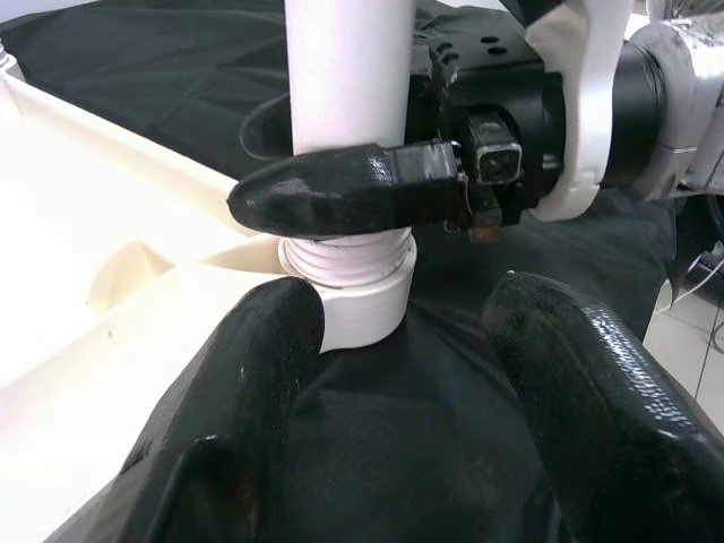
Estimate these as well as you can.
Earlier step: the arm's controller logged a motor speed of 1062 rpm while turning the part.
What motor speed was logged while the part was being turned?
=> 1062 rpm
Range to pixel (157, 405)? Give it in centimetres. Reply in plain English.
=> I'd estimate 6.3 cm.
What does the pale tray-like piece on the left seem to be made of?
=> Plastic
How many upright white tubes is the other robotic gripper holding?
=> Just one
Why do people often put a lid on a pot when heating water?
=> A lid traps heat and steam, so the water boils sooner.
How far into the scene is pixel (575, 165), counting from the camera? Give it in centimetres. Reply in plain English.
=> That's 12.8 cm.
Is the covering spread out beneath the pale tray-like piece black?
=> Yes, the covering underneath it is black.
which of pixel (510, 183) and the corner socket at (356, 306) does the camera see from farther away
Reply in plain English.
=> I'd go with the corner socket at (356, 306).
